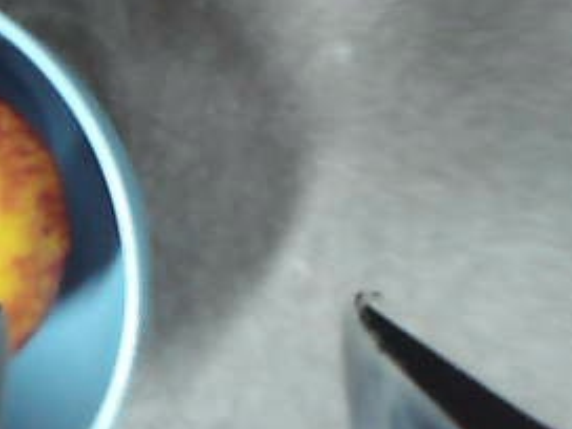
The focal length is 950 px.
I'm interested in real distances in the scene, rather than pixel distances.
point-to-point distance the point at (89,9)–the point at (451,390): 15 cm
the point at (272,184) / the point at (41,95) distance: 6 cm
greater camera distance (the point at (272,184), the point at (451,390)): The point at (272,184)
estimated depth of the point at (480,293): 22 cm
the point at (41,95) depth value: 22 cm
